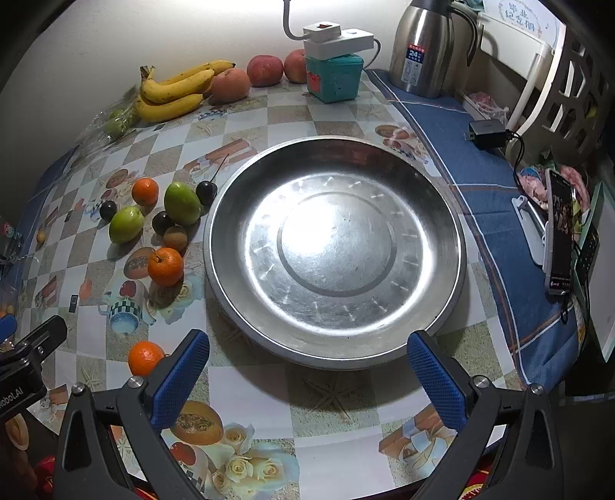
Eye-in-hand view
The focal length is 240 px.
How far away from the viewer does the point at [183, 185] sit?
19.4 cm
Tell me the distance from the viewpoint to the brown kiwi seen at [175, 237].
20.6 cm
Which lies at the greater depth: the point at [264, 412] or the point at [369, 302]?
the point at [369, 302]
need distance the point at [419, 310] to the point at [183, 185]
24.3 cm
Is the point at [236, 202] farther from the camera than the point at [419, 310], or is it the other way around?
the point at [236, 202]
Depth of the point at [205, 413] from the viewer?
15.4 cm
What depth would a depth sensor at the camera report for the point at [327, 400]?
16.1 cm
Estimate, in the real 3D scene, the distance from the brown kiwi seen at [175, 237] to the point at [236, 202].
7.0 cm
